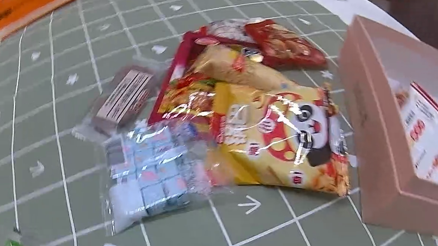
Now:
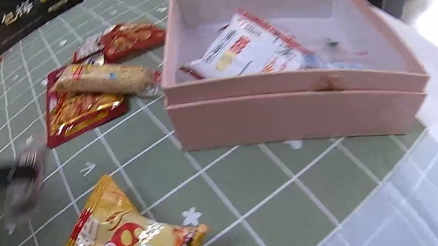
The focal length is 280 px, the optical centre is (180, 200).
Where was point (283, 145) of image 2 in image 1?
[430, 239]
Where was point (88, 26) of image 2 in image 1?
[210, 2]
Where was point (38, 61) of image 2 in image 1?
[139, 18]
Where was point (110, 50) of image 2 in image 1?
[268, 49]
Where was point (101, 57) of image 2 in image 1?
[258, 54]
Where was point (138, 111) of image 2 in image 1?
hidden
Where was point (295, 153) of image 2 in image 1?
out of view
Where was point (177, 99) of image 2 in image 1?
[414, 188]
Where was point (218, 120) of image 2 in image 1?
[418, 212]
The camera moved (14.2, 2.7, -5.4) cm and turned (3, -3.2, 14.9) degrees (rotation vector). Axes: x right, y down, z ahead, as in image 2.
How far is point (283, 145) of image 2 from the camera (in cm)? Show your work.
In image 1: (430, 239)
Lens distortion: too large to triangulate
Depth ≈ 20.2 cm
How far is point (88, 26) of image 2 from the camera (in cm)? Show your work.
In image 1: (210, 2)
Lens distortion: too large to triangulate
Depth ≈ 38.1 cm
